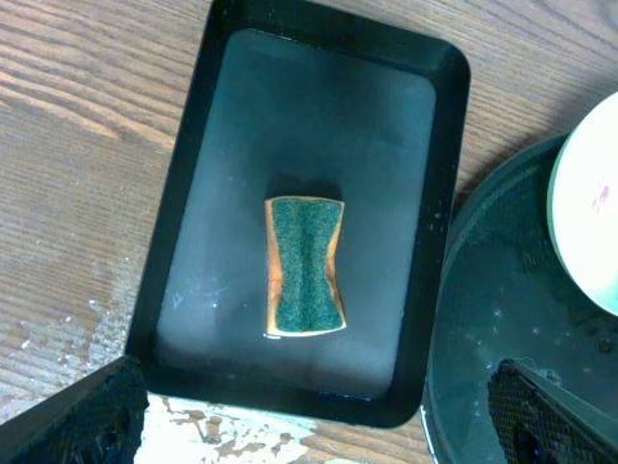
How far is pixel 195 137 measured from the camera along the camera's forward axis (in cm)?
29.4

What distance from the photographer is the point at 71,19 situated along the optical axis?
0.30 meters

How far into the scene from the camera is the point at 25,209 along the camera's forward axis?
28.4 centimetres

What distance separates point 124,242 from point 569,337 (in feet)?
1.13

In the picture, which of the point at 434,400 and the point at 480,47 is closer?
the point at 434,400

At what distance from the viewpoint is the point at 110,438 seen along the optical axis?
0.08m

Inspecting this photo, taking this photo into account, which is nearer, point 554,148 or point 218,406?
point 218,406

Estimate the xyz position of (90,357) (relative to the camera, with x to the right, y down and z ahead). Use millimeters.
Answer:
(-144, 83, 278)

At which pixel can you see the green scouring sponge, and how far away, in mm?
(305, 263), 277 mm

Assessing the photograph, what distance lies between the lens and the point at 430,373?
0.998 ft

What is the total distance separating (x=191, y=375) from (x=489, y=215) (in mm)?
251

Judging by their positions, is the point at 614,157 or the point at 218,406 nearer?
the point at 218,406

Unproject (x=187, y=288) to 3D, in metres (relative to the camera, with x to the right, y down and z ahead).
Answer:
(-0.084, 0.039, 0.291)

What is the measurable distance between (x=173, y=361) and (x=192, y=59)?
0.22 metres

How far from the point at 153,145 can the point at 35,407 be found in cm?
25.8

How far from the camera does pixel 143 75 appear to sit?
30.5 centimetres

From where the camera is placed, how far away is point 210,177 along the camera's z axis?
0.992 ft

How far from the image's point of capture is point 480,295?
31.7 centimetres
